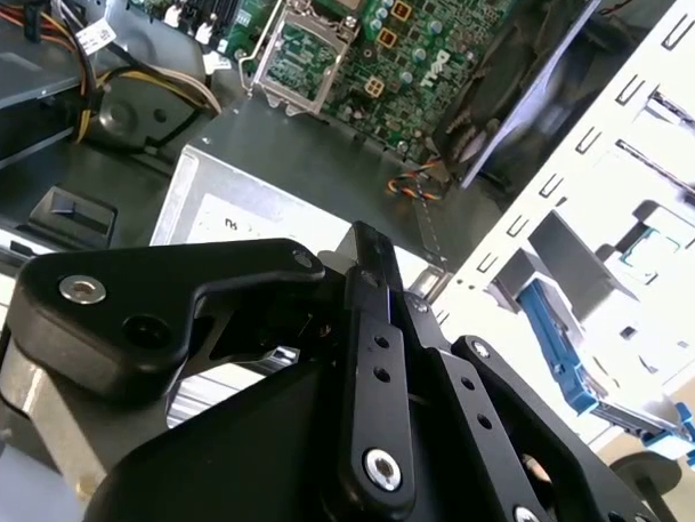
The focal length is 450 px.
### the depth at the fan @ (523, 83)?
about 7.7in

### What's the camera's distance to the surface at (556, 155)?
about 7.3in

### what is distance of the surface at (639, 88) to the camera
about 6.7in

